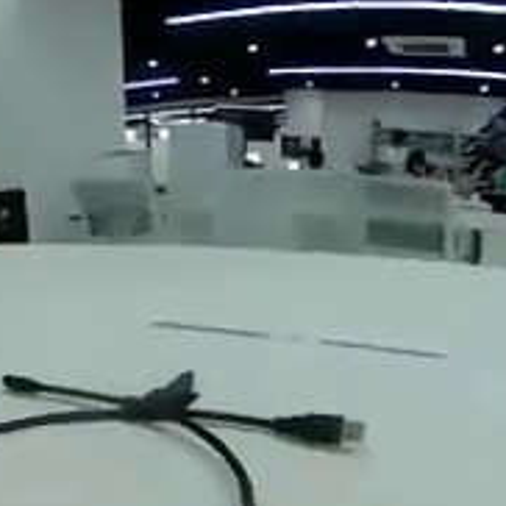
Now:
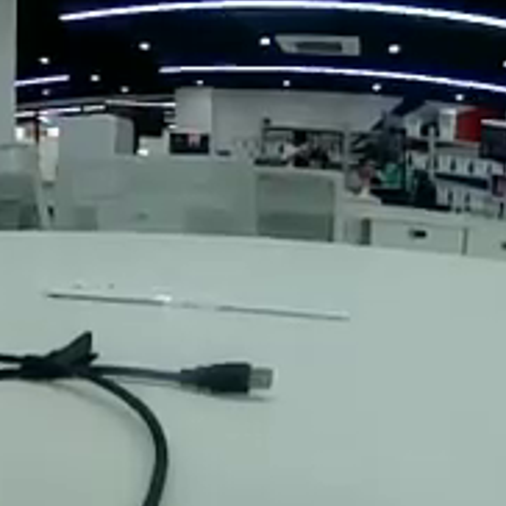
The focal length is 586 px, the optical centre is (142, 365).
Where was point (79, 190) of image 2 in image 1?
[189, 200]
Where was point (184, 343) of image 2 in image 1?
[284, 383]
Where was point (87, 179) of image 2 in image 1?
[196, 190]
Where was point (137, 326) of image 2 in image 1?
[239, 362]
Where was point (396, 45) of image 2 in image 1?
[500, 46]
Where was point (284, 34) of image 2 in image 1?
[390, 35]
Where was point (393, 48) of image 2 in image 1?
[498, 48]
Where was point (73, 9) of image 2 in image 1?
[178, 13]
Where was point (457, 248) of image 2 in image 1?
out of view
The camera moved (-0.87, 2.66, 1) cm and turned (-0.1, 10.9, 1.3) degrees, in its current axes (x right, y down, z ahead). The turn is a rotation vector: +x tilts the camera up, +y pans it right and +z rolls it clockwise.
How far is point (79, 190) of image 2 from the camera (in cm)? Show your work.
Same point in image 1: (189, 200)
Lens distortion: too large to triangulate
Depth by eye ~ 130.1 cm
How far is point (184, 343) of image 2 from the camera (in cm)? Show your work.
Same point in image 1: (284, 383)
Lens distortion: small
With the camera's turn undone = (284, 383) rotated by (0.1, -10.9, -1.3) degrees = (170, 380)
Shift in y = 380 - 343 = 37 px
Pixels from centre = 380 - 365 = 15 px
Depth = (focal length * move down - pixels from centre * move ahead) / shift = (586 * 2.66 - 15 * 1) / 37 = (1558.76 - 15) / 37 = 1543.76 / 37 = 41.7 cm
